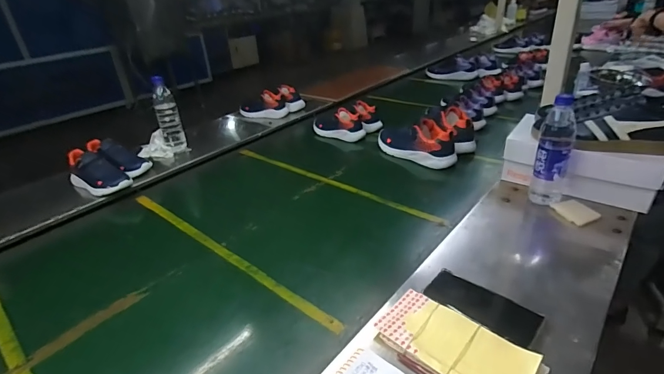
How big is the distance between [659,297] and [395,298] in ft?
4.075

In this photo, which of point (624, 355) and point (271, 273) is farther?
point (624, 355)

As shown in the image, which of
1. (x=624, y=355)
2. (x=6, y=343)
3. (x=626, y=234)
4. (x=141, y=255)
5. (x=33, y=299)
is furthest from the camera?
(x=624, y=355)

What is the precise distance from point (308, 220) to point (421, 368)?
1.437 feet

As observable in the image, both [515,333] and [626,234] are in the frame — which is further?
[626,234]

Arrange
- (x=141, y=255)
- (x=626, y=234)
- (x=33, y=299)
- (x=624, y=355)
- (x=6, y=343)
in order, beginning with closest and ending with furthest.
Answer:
(x=6, y=343)
(x=626, y=234)
(x=33, y=299)
(x=141, y=255)
(x=624, y=355)

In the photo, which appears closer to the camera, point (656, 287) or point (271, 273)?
point (271, 273)

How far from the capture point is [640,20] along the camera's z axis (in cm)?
166.5

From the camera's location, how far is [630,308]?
1.322 m

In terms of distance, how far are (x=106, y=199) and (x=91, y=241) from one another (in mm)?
111

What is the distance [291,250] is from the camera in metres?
0.770

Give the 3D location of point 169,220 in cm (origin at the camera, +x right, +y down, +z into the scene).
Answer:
(-37.3, 7.6, 86.2)

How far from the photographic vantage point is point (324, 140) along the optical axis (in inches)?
50.34

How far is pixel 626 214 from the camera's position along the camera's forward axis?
2.422 ft

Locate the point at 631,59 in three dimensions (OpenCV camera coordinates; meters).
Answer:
(1.325, -0.565, 1.660)

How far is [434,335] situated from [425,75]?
1517 millimetres

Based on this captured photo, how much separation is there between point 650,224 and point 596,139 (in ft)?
1.799

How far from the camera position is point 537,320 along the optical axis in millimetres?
532

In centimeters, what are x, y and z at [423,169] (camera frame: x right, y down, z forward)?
(25.8, -4.9, 105.6)

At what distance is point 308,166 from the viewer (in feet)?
4.277

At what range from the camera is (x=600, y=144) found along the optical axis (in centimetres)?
74.7

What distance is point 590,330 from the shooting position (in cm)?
52.4

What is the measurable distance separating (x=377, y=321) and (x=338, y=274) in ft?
0.495
